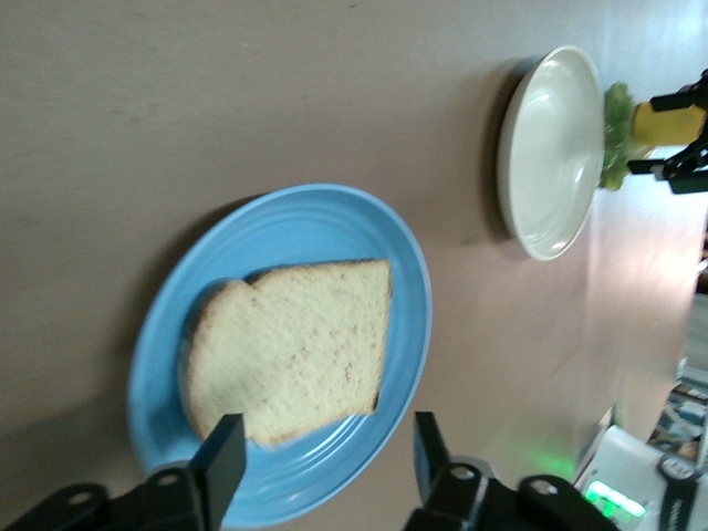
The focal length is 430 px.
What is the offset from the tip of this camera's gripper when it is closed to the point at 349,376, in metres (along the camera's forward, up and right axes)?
(0.116, -0.007, 0.005)

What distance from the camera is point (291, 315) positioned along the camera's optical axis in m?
0.24

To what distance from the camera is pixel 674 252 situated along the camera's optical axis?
3.238 ft

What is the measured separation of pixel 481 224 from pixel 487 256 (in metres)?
0.04

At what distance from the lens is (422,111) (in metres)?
0.32

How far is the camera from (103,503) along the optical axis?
0.351ft

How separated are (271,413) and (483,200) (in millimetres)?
269

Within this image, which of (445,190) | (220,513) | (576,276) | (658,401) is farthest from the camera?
(658,401)

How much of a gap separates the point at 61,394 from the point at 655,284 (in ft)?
3.48

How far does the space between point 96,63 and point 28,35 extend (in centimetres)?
2.2

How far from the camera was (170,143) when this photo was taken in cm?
20.3

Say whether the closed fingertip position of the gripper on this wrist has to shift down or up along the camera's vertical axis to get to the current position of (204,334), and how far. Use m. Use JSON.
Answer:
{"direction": "up", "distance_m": 0.031}

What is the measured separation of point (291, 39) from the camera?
237 millimetres

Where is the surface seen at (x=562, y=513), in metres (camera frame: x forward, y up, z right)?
(0.094, -0.054, 0.045)

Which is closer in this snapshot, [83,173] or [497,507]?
[497,507]

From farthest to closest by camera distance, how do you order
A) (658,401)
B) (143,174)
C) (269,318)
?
(658,401) > (269,318) > (143,174)

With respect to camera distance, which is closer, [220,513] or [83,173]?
[220,513]

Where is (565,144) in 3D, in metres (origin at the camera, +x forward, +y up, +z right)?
(0.474, 0.140, 0.232)

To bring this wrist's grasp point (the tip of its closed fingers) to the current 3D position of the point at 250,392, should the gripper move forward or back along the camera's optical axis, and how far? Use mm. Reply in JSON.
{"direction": "forward", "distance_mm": 68}

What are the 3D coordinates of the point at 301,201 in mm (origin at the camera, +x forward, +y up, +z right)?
(239, 38, -31)

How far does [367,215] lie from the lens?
10.69 inches

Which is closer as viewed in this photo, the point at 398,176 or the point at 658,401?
the point at 398,176

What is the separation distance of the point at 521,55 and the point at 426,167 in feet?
0.56

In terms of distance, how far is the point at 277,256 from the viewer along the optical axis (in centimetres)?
24.7

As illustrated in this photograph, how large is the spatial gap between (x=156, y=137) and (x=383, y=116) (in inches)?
6.02

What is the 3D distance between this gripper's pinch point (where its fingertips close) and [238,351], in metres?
0.08

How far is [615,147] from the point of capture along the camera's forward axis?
1.812 feet
